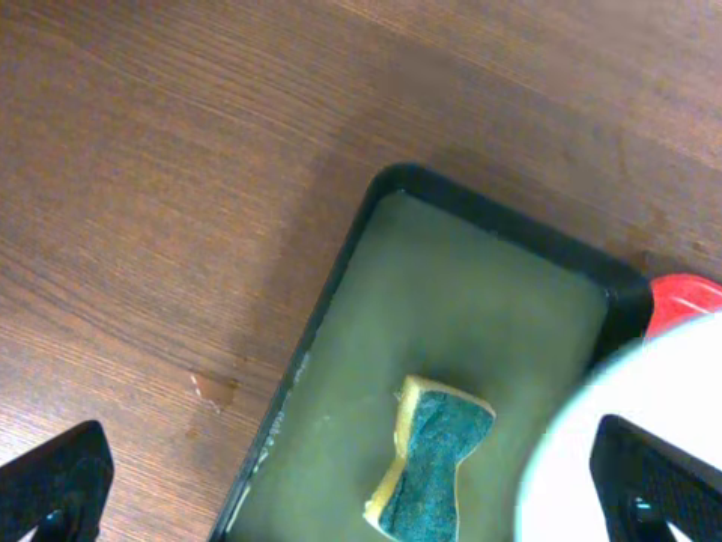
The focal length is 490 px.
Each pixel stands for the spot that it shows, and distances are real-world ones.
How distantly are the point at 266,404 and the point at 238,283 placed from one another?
3.11 inches

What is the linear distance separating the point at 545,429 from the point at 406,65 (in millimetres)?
264

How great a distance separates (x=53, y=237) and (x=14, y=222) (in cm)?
2.7

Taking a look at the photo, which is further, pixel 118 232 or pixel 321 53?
pixel 321 53

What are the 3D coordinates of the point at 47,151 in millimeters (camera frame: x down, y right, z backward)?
(-78, -204, -314)

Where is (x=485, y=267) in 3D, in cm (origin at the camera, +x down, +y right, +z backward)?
(-0.3, 8.3, -32.7)

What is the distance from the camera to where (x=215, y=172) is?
32.2 cm

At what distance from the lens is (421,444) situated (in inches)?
11.38

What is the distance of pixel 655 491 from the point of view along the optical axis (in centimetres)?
7.7

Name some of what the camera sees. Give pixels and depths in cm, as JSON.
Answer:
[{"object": "yellow-green sponge", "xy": [432, 450], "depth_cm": 28.9}]

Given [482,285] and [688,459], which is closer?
[688,459]

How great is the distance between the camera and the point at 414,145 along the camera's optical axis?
1.103 ft

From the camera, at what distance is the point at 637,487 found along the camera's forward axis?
0.267 ft

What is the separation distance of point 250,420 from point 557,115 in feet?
0.97

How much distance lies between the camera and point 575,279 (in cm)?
33.2

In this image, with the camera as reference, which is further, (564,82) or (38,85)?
(564,82)

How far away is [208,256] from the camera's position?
31.6 cm

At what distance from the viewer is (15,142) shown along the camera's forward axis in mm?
312
